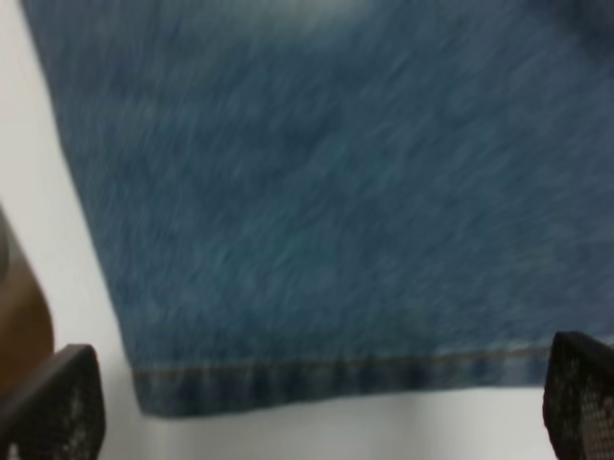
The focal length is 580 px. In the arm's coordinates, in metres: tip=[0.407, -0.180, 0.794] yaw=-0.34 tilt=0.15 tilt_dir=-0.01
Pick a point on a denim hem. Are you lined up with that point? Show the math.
Denim hem: pixel (207, 390)
Spot straight below the gripper: (289, 265)
Gap right in the picture ≈ -0.027 m
Gap up in the picture ≈ -0.041 m
Picture right, in the arm's axes = (cos(yaw), sin(yaw)) = (cos(-0.34), sin(-0.34)) = (0.943, -0.333)
Picture up, in the arm's axes = (-sin(yaw), cos(yaw)) = (0.333, 0.943)
Move = gap right · picture right + gap up · picture up = -0.027 · (0.943, -0.333) + (-0.041) · (0.333, 0.943) = (-0.039, -0.030) m
Goal = tip + move = (0.407, -0.180) + (-0.039, -0.030) = (0.368, -0.210) m
Distance to move = √((-0.039)² + (-0.030)²) = 0.049 m
Lined up (within 0.02 m)? 0.049 ≥ 0.02, so no
